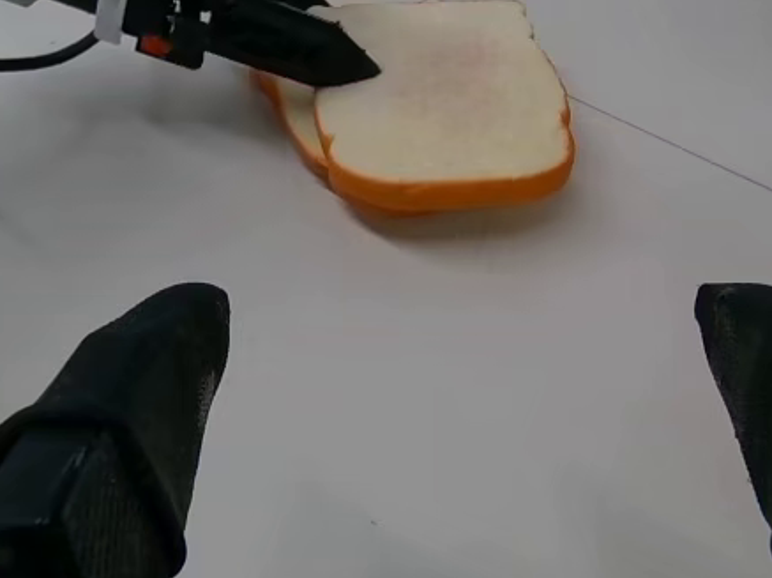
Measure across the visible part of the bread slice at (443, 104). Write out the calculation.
Physical size ≈ 11.1 cm
Endpoints: (315, 111), (565, 99)
Size in the image = √((565 − 315)² + (111 − 99)²) = 250 px
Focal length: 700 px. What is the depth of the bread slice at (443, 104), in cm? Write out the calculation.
Distance from the camera = focal length × physical size / size in the image = 700 × 11.1 / 250 = 31.1 cm
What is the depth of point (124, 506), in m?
0.067
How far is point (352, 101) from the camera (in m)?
0.308
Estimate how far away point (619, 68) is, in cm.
36.9
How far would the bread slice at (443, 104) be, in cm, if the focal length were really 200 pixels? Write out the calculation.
Distance from the camera = focal length × physical size / size in the image = 200 × 11.1 / 250 = 8.9 cm
